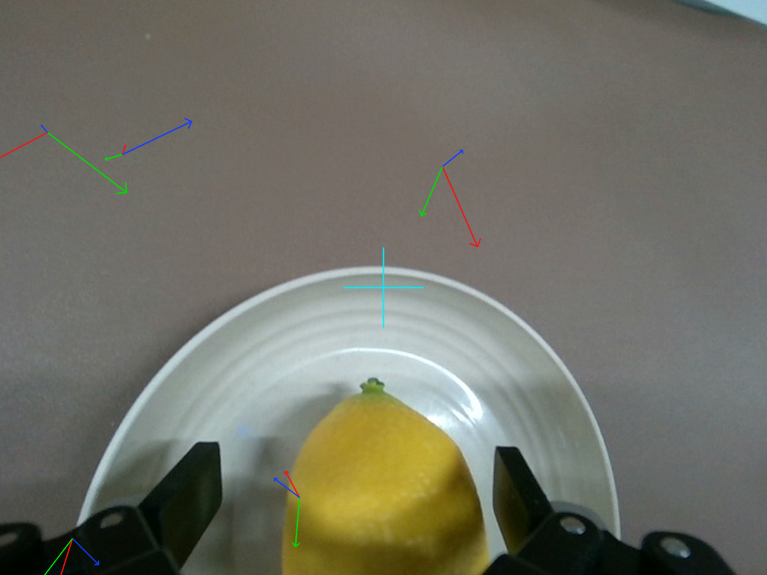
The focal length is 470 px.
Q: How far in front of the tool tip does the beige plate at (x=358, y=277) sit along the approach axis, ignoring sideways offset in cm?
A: 1.5 centimeters.
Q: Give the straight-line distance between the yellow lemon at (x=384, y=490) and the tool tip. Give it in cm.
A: 4.2 centimeters.
